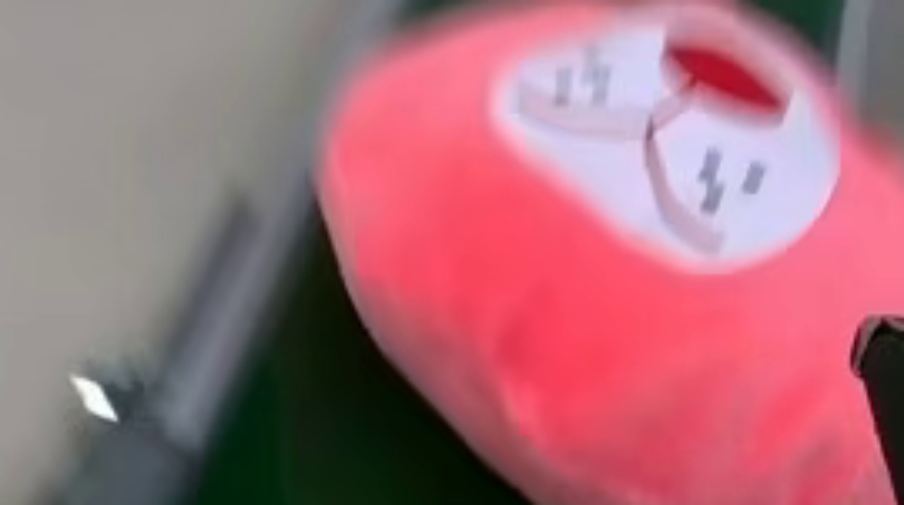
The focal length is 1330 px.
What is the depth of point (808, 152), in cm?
16.7
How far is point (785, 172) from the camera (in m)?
0.165
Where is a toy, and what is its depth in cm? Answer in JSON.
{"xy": [661, 259], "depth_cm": 16.0}
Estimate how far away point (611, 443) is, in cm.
16.1
